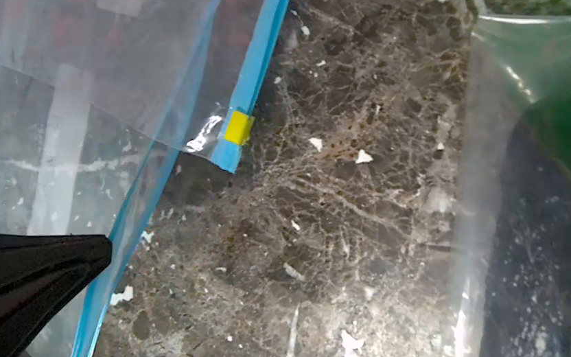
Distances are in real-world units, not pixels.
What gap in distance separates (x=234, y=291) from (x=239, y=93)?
10.0 cm

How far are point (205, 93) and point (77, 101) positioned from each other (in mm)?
137

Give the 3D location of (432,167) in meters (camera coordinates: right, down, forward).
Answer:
(0.063, -0.004, 0.189)

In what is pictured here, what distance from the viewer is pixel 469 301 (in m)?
0.180

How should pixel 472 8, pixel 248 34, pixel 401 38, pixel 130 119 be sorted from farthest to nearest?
pixel 130 119 > pixel 248 34 > pixel 401 38 > pixel 472 8

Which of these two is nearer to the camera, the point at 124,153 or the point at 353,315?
the point at 353,315

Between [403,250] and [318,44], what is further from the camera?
[318,44]

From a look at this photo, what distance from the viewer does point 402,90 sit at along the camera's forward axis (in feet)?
0.647

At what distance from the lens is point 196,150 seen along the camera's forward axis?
0.942ft

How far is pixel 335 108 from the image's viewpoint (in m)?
0.222

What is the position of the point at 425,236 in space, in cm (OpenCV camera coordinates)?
(6.0, 2.3, 19.3)

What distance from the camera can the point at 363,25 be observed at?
0.210 metres

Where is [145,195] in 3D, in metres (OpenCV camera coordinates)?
(-0.083, 0.008, 0.320)

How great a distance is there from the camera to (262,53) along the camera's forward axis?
250mm

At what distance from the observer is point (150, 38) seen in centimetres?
31.6

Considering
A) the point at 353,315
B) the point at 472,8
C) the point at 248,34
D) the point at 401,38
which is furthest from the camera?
the point at 248,34

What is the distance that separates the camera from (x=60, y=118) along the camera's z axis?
38.9 cm

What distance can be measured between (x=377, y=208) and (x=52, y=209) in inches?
11.04

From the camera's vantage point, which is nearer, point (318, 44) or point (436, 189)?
point (436, 189)

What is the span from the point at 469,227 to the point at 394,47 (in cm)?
8.1

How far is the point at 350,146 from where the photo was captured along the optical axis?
0.217 metres

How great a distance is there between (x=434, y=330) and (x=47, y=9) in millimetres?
375
